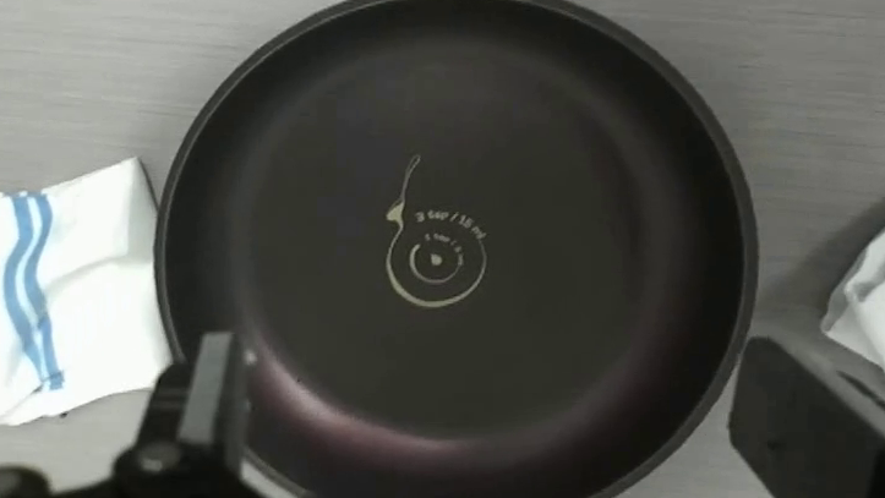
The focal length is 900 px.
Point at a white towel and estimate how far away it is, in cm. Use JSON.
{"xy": [31, 257], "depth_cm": 55.9}
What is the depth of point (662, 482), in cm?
57.9
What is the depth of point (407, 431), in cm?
58.6
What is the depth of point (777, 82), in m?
0.48
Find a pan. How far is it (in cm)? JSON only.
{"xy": [455, 208], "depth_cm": 53.2}
